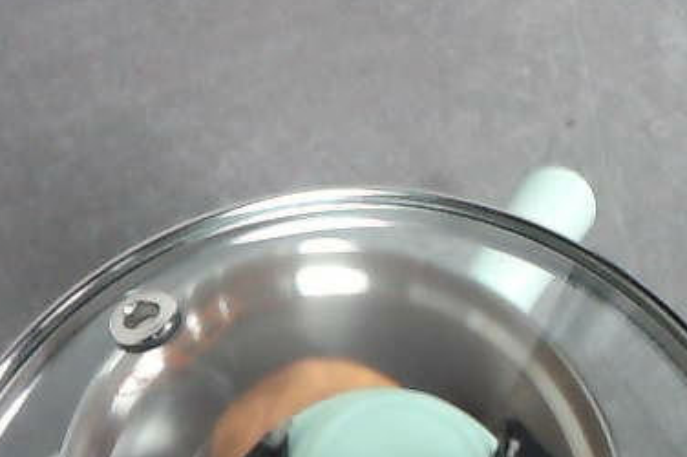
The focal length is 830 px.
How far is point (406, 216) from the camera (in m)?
0.19
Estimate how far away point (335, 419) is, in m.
0.12
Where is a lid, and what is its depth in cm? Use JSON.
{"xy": [273, 308], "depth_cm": 18.5}
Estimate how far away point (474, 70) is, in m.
0.53
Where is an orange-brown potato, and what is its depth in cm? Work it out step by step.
Position in the image: (309, 381)
Edge pixels: (213, 443), (360, 364)
Apparent size = sqrt((360 - 213)^2 + (443 - 364)^2) = 167 px
Real size: about 3.6 cm
Distance from the camera = focal length * real size / apparent size = 830 * 3.6 / 167 = 17.9 cm
